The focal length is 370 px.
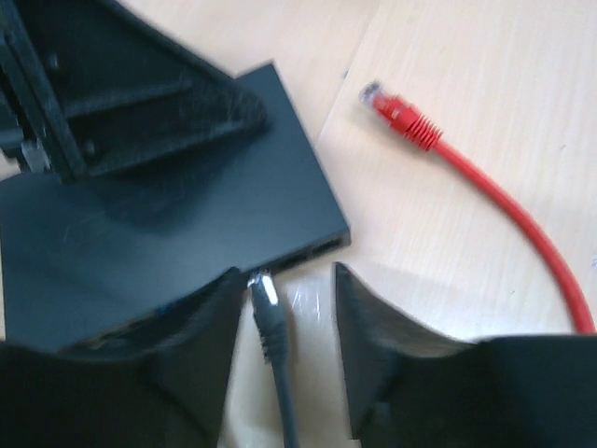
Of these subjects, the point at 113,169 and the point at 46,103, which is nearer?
the point at 46,103

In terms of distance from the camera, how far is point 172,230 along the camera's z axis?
0.549 feet

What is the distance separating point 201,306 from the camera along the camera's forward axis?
3.96 inches

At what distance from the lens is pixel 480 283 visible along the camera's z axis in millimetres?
162

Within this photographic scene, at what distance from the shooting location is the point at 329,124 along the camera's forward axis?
20.2cm

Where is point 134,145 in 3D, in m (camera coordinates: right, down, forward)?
(-0.068, -0.033, 0.150)

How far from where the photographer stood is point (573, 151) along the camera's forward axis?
0.175m

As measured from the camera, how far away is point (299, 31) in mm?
229

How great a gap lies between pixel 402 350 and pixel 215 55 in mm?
224

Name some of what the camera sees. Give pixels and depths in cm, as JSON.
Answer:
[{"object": "dark grey plug", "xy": [266, 301], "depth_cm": 15.6}]

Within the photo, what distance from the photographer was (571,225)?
0.164 metres

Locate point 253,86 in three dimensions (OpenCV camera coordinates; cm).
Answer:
(-2.4, -7.1, 18.7)

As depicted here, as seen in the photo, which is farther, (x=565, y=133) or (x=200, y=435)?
(x=565, y=133)

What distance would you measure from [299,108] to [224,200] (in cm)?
7.6

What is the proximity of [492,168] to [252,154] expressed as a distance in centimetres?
11.7

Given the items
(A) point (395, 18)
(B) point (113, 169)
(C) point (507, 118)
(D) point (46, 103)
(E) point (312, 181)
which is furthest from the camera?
(A) point (395, 18)

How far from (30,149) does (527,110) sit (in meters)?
0.222

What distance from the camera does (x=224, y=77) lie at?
156mm
